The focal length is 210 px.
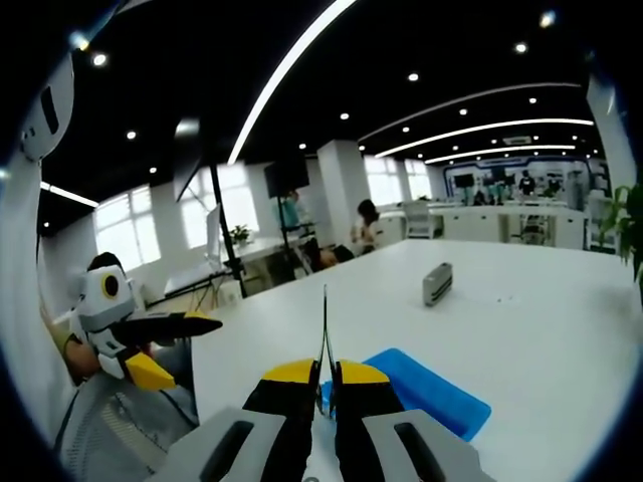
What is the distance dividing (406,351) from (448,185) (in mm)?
6375

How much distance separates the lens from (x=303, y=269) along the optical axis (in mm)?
2479

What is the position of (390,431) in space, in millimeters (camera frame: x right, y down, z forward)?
(20, 52, 45)

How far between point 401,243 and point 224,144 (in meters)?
3.756

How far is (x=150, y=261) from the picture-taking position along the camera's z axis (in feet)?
10.557

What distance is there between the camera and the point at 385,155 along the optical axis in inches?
202.73

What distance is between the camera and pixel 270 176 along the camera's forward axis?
1.943 meters

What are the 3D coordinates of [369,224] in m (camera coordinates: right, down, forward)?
(0.504, -0.378, 2.313)

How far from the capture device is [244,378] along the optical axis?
311 millimetres

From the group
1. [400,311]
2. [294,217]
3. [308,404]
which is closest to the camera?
[308,404]

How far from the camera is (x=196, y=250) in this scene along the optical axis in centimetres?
374.6

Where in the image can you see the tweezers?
(327, 325)

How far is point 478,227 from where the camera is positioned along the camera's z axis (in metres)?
2.012

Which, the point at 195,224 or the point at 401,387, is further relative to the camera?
the point at 195,224

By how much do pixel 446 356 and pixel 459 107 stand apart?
443.4cm

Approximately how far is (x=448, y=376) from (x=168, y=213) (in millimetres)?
4683

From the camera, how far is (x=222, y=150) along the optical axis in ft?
11.338

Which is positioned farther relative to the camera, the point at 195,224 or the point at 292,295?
the point at 195,224
